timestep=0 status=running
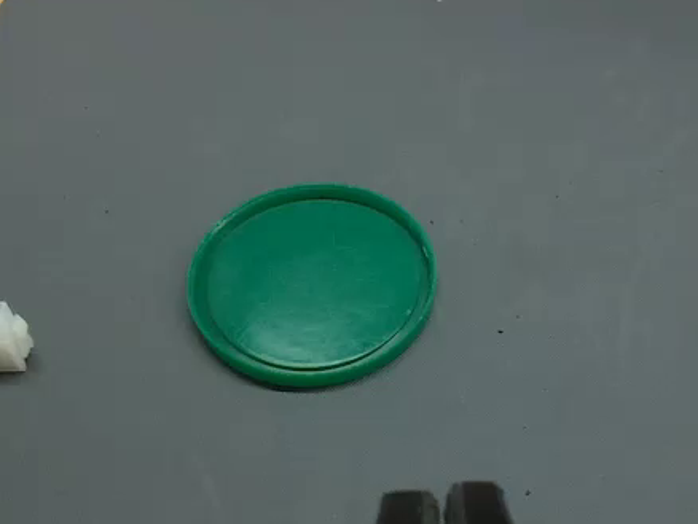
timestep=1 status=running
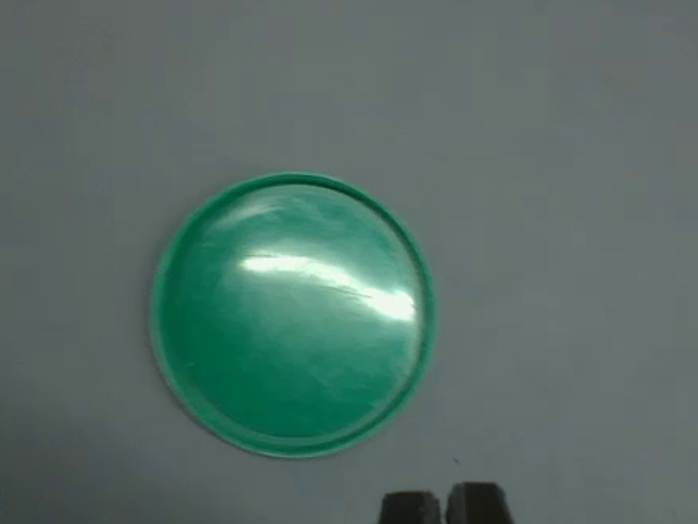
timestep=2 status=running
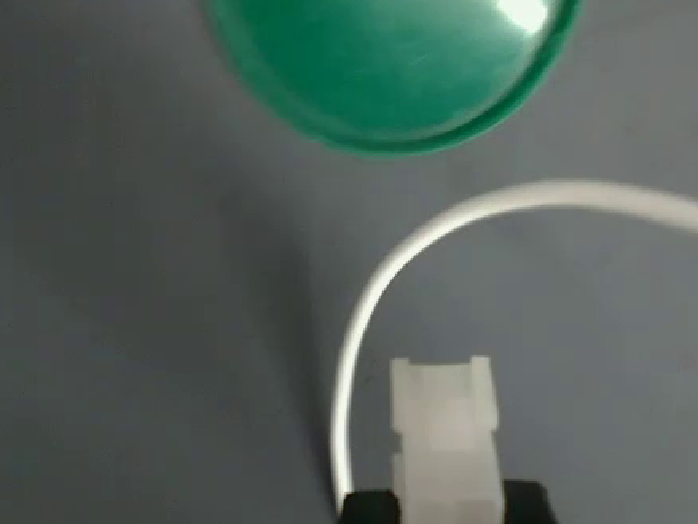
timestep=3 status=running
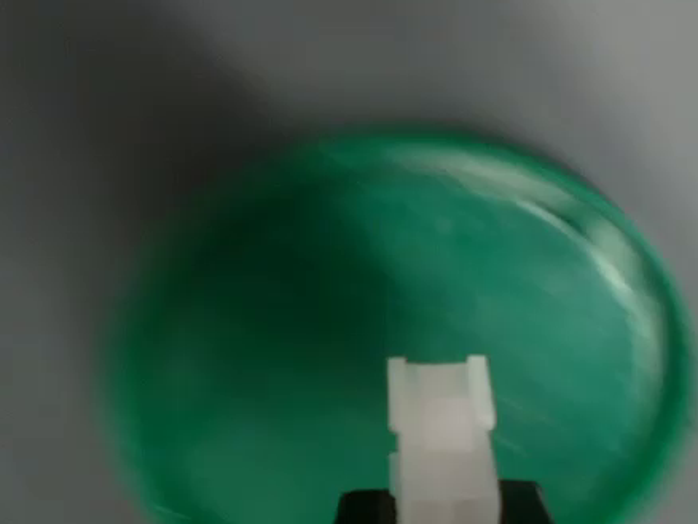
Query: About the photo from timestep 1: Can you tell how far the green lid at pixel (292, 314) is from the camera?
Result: Approximately 30.1 centimeters.
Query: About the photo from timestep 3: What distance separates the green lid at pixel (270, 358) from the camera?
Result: Approximately 14.3 centimeters.
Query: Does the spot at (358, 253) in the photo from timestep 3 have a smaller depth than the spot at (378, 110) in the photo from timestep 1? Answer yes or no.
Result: Yes.
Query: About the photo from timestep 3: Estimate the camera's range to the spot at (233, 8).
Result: Approximately 12.0 centimeters.
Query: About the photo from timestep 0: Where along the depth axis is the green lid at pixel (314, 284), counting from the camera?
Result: Approximately 33.5 centimeters.
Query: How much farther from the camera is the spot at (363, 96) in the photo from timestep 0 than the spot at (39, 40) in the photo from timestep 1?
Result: 9.0 centimeters.
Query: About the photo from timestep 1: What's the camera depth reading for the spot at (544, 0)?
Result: Approximately 31.2 centimeters.
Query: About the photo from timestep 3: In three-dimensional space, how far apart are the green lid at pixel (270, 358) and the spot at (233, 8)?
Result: Approximately 5.0 centimeters.
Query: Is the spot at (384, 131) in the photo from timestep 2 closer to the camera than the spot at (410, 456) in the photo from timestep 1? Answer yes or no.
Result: Yes.
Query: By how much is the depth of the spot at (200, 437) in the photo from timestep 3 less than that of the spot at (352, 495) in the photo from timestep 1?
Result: 14.8 centimeters.
